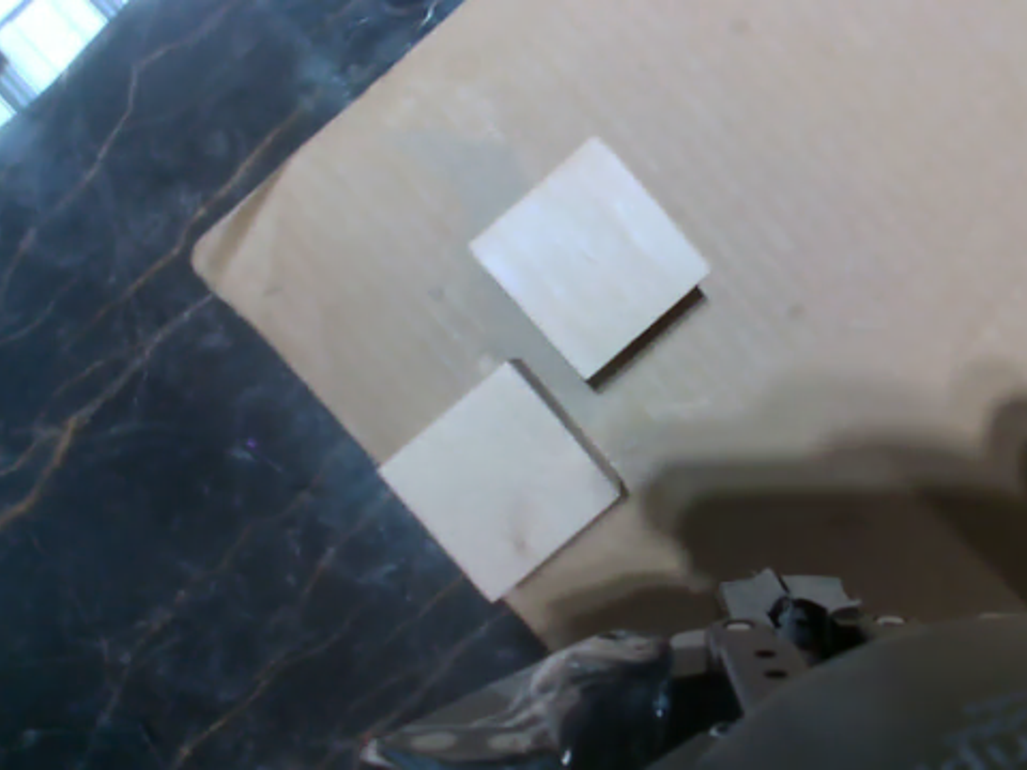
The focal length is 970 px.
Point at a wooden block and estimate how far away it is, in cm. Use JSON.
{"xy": [587, 253], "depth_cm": 26.9}
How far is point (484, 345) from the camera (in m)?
0.320
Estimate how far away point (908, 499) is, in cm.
32.5
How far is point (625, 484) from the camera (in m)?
0.324
